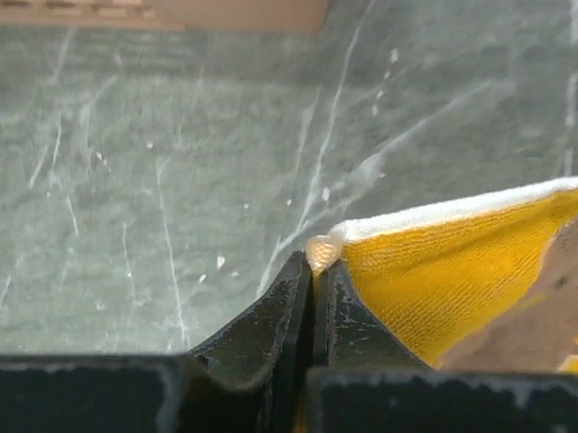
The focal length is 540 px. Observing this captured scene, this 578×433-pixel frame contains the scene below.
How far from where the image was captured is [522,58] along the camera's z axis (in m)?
0.277

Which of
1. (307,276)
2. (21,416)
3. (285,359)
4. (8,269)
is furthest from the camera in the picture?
(8,269)

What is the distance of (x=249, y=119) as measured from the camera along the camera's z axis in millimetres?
285

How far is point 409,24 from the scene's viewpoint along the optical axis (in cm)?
27.7

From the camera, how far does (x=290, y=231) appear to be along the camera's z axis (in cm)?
29.1

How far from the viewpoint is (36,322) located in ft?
0.983

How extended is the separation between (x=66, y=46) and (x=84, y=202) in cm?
8.0

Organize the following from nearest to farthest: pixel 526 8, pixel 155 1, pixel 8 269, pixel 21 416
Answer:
pixel 21 416 < pixel 155 1 < pixel 526 8 < pixel 8 269

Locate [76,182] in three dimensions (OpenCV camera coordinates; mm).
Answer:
(-110, -18, 290)

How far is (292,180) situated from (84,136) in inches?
4.33

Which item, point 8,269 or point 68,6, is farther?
point 8,269

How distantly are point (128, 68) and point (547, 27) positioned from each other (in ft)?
0.738

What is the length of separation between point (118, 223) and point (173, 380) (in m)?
0.270

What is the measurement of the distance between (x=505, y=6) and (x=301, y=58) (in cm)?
11.4

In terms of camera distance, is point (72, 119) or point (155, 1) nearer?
point (155, 1)

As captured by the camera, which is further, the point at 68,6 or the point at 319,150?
the point at 319,150

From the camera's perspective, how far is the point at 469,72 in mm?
279

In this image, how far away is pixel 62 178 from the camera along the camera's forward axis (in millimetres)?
290

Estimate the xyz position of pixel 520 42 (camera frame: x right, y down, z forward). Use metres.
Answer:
(0.126, -0.095, 0.276)

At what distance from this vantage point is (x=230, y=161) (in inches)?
11.31

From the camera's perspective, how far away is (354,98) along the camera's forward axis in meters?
0.282

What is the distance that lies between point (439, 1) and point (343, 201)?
11.8cm

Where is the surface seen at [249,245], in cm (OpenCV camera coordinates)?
(-2.0, 1.6, 29.2)
